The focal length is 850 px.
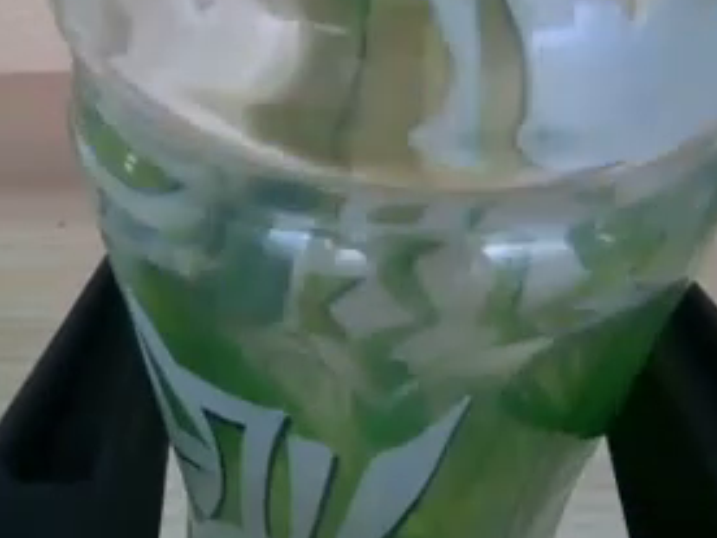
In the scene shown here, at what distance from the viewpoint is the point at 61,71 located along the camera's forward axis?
1.585ft

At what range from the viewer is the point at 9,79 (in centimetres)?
48.2

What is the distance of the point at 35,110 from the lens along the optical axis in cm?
44.7

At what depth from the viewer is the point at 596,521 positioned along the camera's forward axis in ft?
0.756
